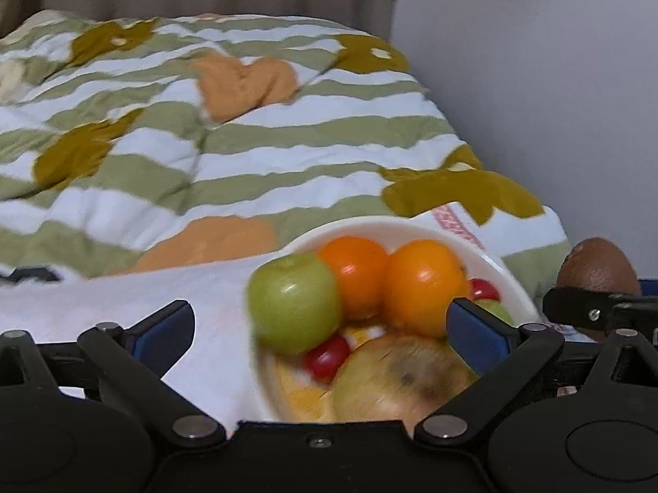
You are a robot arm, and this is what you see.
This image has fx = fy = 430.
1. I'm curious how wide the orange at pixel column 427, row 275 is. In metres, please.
0.047 meters
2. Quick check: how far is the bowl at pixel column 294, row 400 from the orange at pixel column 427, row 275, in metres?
0.108 meters
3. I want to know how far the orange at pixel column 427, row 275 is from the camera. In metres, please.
0.223 meters
